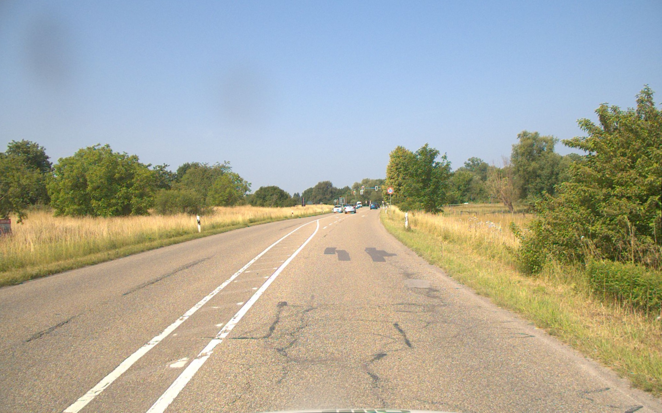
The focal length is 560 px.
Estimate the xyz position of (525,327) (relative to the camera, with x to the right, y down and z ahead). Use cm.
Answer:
(242, 152, 712)

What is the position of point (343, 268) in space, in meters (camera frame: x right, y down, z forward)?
(0.16, 1.51, 13.39)

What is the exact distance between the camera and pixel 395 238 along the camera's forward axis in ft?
81.7

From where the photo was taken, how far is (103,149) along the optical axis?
54.8 metres

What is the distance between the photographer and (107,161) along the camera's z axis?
52.9 meters

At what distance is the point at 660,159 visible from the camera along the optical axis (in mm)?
10044

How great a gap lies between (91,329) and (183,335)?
1.19 m

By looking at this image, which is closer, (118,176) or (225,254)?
(225,254)

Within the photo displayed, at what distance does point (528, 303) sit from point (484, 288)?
71.8 inches

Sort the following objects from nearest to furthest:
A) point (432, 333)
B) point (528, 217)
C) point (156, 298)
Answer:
point (432, 333)
point (156, 298)
point (528, 217)

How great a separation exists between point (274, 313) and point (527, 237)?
720 cm

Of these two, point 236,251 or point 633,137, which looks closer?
point 633,137

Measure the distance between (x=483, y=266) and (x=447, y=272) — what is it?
179cm

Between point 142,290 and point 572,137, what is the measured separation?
9.28 m

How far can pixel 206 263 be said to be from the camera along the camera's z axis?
14416 millimetres

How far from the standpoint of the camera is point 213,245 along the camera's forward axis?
21.3m

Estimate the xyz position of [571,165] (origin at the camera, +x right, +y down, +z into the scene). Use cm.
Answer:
(447, -68, 1058)

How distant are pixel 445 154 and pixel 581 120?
120 ft

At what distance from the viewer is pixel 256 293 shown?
9.57 m

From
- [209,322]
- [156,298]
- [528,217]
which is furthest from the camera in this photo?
[528,217]

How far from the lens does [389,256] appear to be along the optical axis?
16.8m

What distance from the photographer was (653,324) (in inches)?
306
